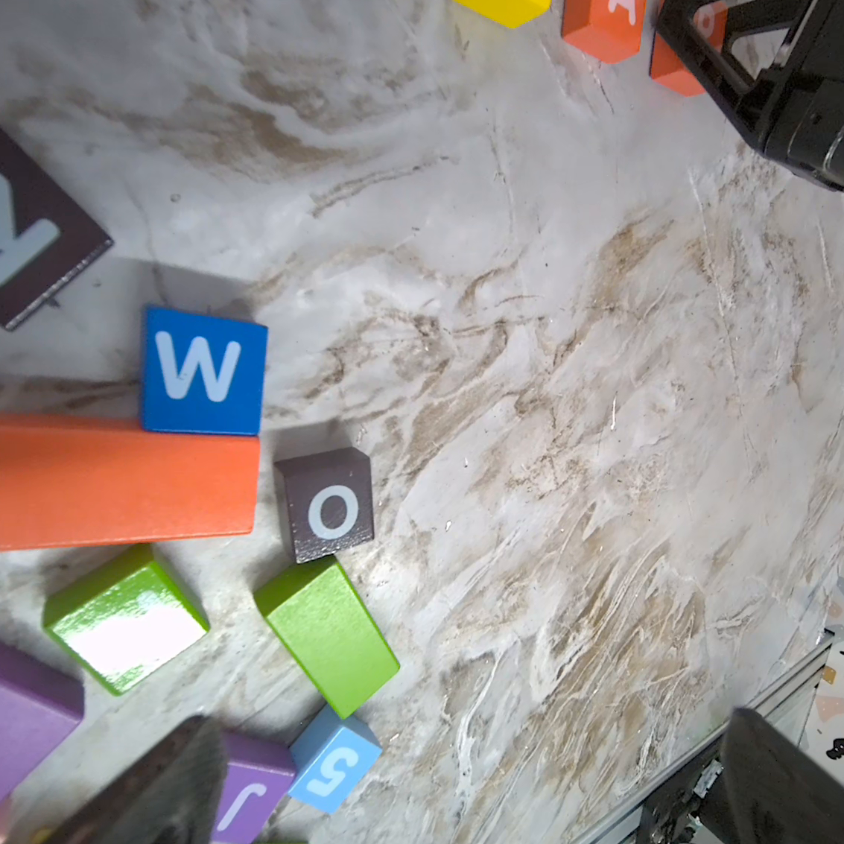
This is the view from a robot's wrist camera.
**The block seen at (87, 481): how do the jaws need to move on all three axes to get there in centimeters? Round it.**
left by 10, up by 3 and forward by 5

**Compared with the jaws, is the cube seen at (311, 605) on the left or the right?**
left

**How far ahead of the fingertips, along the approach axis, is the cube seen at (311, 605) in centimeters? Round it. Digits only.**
7

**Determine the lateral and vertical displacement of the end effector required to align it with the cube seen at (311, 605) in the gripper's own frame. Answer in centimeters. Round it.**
left by 6 and down by 3

